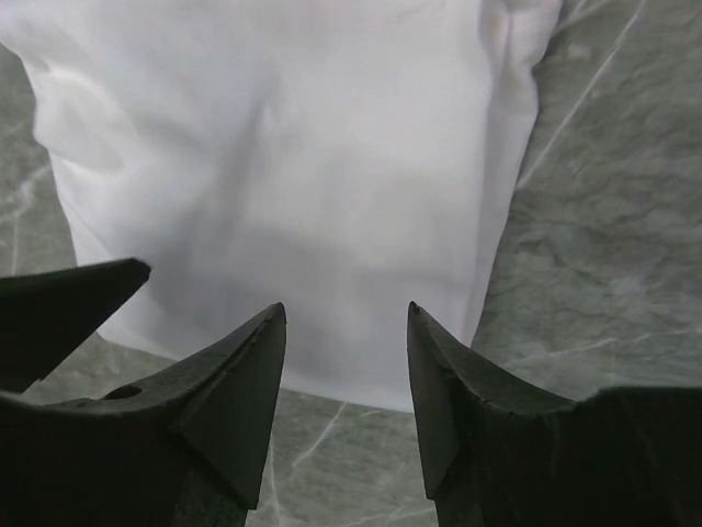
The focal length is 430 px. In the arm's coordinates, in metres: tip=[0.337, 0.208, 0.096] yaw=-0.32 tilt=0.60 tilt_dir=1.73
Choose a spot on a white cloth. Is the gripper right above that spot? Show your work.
White cloth: pixel (315, 156)
Where the gripper would land: (386, 260)
Offset right in the picture ≈ -0.035 m
Offset up in the picture ≈ 0.045 m
Picture right, in the arm's axes = (cos(yaw), sin(yaw)) = (cos(-0.32), sin(-0.32)) = (0.949, -0.315)
Picture up, in the arm's axes = (-sin(yaw), cos(yaw)) = (0.315, 0.949)
Move = offset right · picture right + offset up · picture up = -0.035 · (0.949, -0.315) + 0.045 · (0.315, 0.949) = (-0.019, 0.054) m
New position = tip + move = (0.337, 0.208) + (-0.019, 0.054) = (0.318, 0.262) m
Length of the move = √((-0.019)² + 0.054²) = 0.057 m
Lined up (within 0.02 m)? 0.057 ≥ 0.02, so no
